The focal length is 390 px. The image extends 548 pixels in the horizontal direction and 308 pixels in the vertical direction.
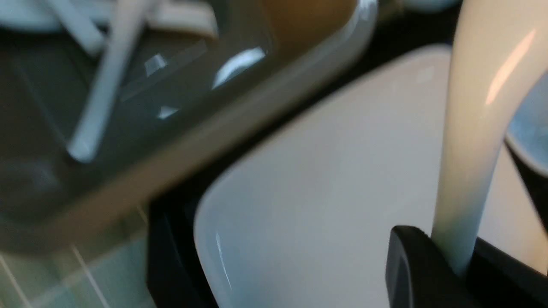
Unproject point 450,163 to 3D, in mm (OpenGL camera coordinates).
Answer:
(42, -1, -94)

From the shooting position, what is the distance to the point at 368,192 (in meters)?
0.292

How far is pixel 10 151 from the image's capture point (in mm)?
239

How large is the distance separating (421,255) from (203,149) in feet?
0.386

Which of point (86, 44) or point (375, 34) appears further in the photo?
point (375, 34)

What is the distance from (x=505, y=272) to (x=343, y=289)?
21.5cm

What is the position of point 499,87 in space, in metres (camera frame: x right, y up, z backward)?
(0.048, 0.015, -0.083)

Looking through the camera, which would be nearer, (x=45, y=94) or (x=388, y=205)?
(x=45, y=94)

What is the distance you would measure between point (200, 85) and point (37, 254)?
14.2 cm

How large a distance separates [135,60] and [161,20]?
0.033 metres

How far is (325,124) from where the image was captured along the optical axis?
0.279 metres

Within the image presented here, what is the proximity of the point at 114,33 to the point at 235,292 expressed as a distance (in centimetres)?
18.5

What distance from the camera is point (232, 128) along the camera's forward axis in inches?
7.40

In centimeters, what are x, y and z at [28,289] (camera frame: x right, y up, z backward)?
(-16.0, -8.4, -25.0)

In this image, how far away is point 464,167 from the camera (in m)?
0.091

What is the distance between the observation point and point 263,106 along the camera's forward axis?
0.189 m

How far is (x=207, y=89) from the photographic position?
266mm

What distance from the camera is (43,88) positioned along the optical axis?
24.7 centimetres

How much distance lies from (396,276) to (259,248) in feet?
0.583

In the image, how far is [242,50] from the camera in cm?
26.8

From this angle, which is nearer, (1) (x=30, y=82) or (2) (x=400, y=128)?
(1) (x=30, y=82)
